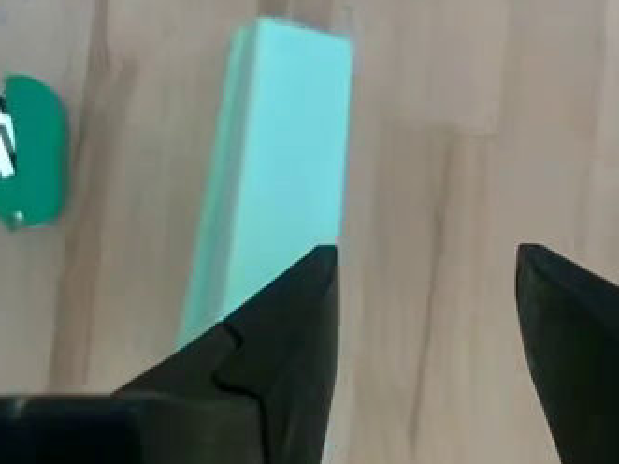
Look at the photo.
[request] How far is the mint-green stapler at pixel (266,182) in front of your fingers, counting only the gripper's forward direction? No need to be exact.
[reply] 4 cm
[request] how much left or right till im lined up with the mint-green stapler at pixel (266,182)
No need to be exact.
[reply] Left by 4 cm
